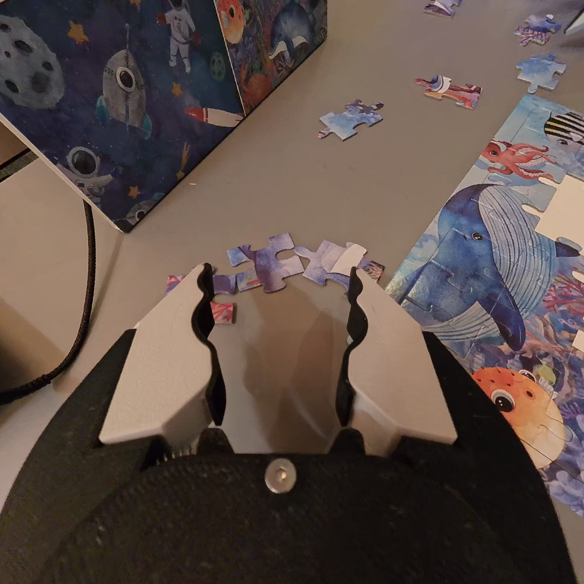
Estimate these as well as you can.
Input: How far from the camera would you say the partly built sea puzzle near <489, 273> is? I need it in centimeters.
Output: 18.3
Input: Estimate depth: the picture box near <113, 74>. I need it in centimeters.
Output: 14.6
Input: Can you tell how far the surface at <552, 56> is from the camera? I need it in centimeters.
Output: 28.0
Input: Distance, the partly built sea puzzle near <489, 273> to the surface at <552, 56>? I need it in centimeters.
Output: 28.1
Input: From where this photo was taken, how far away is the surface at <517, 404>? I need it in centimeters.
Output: 15.1
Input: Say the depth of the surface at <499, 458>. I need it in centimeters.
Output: 5.7
